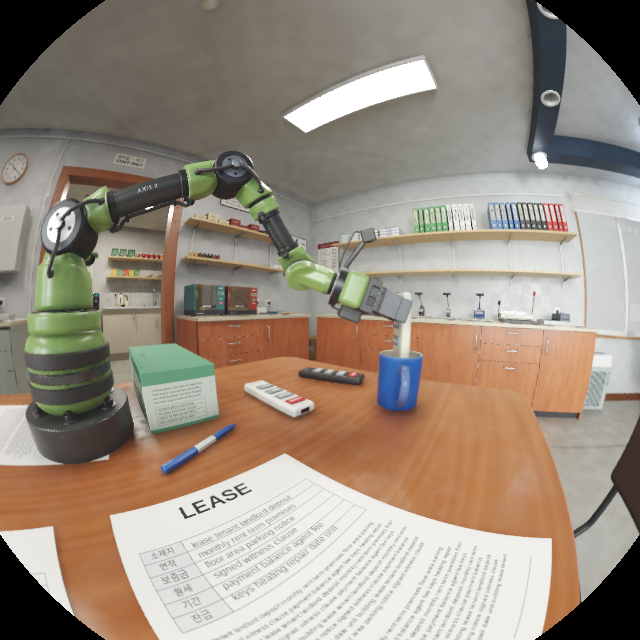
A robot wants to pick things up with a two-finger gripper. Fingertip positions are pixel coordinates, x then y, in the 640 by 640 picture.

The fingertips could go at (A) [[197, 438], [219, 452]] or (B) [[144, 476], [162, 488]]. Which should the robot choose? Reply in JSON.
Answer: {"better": "A", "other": "misses"}

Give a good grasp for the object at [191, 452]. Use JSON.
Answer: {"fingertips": [[187, 441], [216, 457]]}

